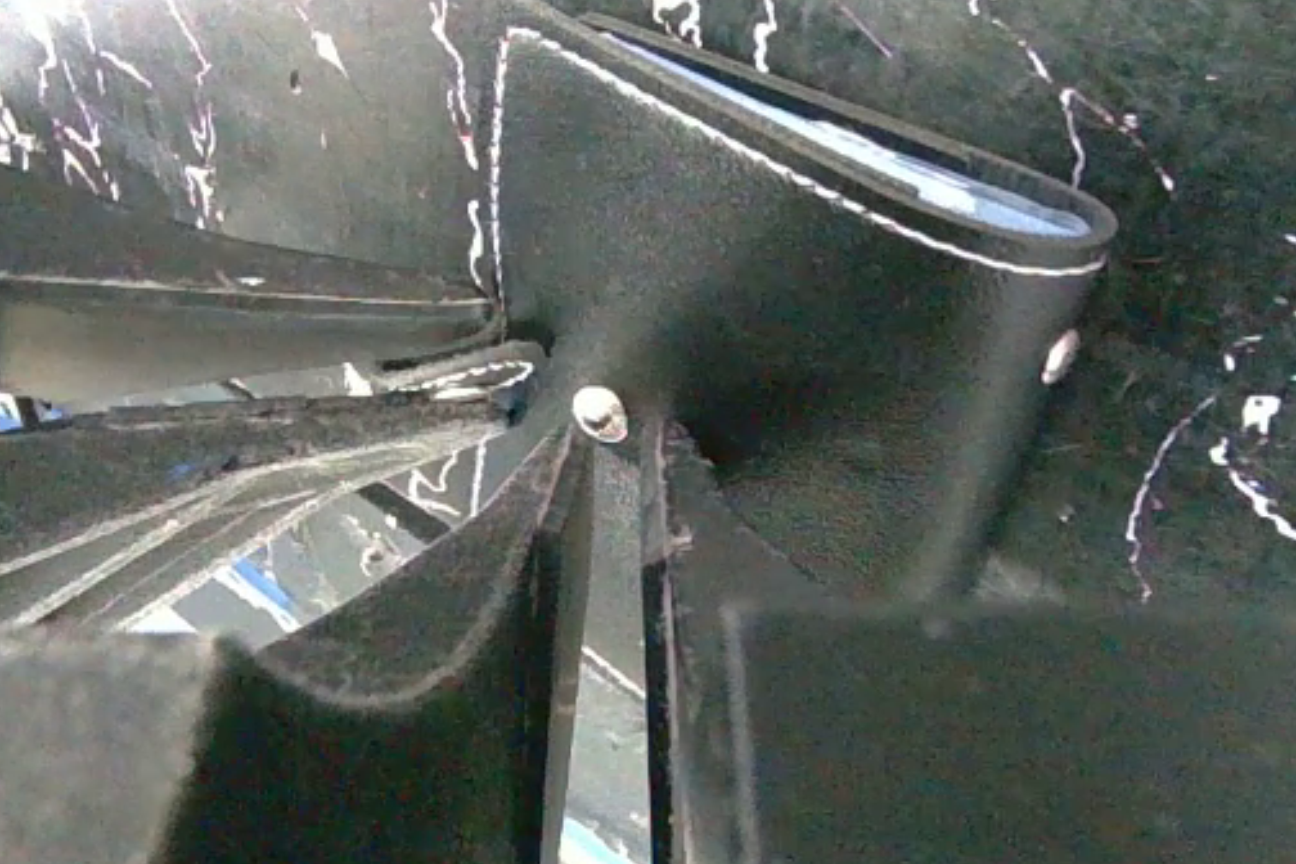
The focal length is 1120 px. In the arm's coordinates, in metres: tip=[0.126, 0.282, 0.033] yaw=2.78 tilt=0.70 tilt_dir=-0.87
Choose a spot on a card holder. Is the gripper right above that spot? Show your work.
Card holder: at (785, 266)
Going straight down, the gripper lands at: (642, 423)
Error right in the image ≈ 0.023 m
Error up in the image ≈ 0.033 m
Image right, in the arm's axes = (cos(yaw), sin(yaw)) = (cos(2.78), sin(2.78)) = (-0.935, 0.354)
Image up, in the arm's axes = (-sin(yaw), cos(yaw)) = (-0.354, -0.935)
Move = error right * image right + error up * image up = 0.023 * (-0.935, 0.354) + 0.033 * (-0.354, -0.935) = (-0.033, -0.023) m
Target = tip + move = (0.126, 0.282) + (-0.033, -0.023) = (0.093, 0.259) m
Distance to move = sqrt((-0.033)^2 + (-0.023)^2) = 0.040 m
Lined up (within 0.02 m)? 0.040 >= 0.02, so no
